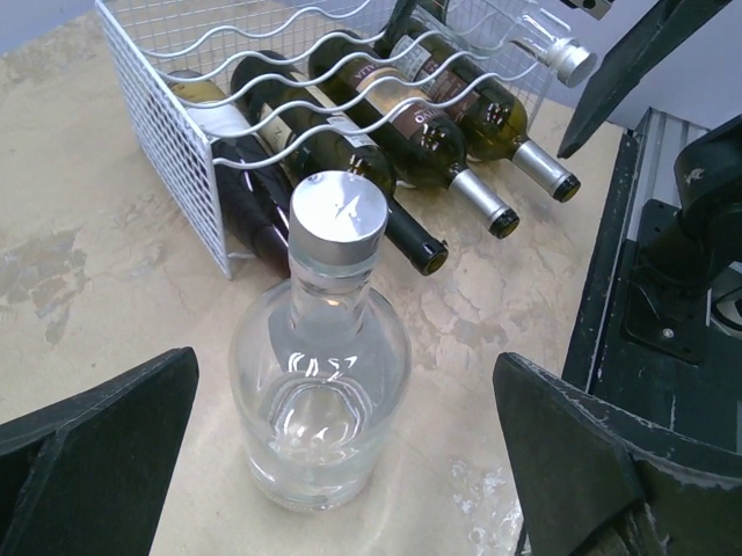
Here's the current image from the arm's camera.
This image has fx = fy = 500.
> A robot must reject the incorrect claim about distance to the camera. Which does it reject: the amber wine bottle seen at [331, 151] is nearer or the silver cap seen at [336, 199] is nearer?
the amber wine bottle is nearer
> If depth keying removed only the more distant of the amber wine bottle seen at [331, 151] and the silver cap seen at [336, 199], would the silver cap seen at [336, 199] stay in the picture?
yes
